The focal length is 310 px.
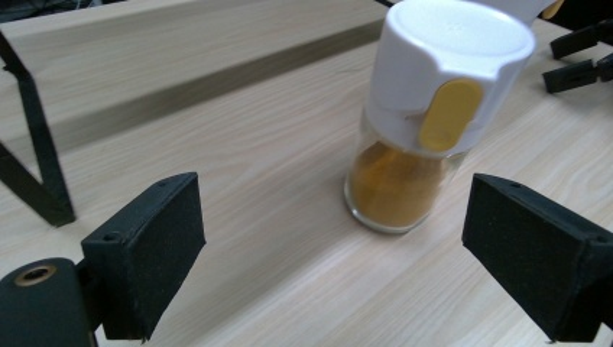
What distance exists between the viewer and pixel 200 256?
6.70 inches

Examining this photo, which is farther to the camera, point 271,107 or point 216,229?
point 271,107

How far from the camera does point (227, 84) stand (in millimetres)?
289

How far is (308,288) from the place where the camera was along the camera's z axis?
164 mm

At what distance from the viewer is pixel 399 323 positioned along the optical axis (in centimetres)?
15.5

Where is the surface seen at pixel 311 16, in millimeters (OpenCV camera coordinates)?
(6, -203, 403)

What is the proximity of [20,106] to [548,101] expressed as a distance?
46.9cm

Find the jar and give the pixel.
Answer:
(425,130)

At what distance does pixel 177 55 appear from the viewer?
1.047ft

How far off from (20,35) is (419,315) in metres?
0.44

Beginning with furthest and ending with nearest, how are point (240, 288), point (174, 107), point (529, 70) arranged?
point (529, 70)
point (174, 107)
point (240, 288)

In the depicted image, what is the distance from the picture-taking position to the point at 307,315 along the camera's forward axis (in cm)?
15.4

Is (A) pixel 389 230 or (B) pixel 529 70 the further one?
(B) pixel 529 70

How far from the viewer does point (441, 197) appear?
0.698 ft

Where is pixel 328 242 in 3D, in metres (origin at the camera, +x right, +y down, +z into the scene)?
(0.013, 0.040, 0.183)

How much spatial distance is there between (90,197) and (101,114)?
0.09 meters

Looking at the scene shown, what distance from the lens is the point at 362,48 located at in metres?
0.35

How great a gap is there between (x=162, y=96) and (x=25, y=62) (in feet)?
0.47
